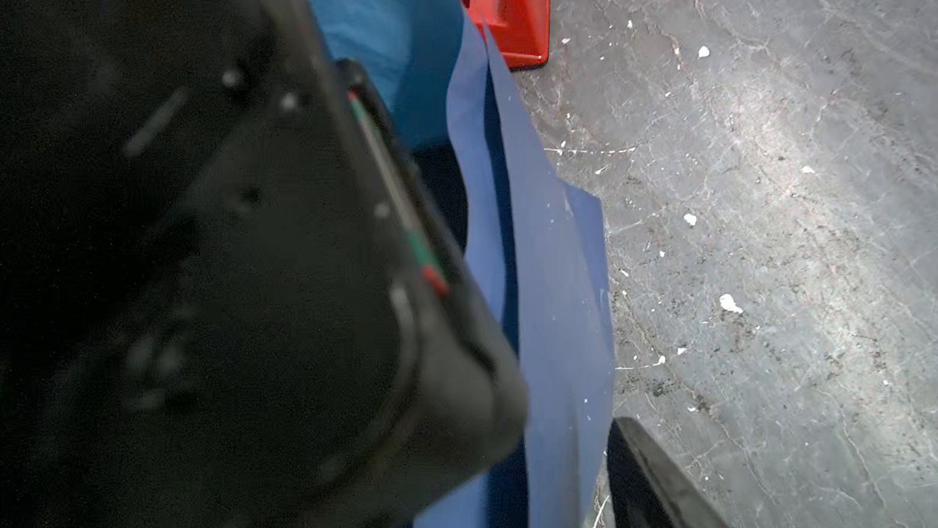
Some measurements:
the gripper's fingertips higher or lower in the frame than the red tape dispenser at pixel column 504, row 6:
lower
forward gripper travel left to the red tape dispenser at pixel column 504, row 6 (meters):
0.240
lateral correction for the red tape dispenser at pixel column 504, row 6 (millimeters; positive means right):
12
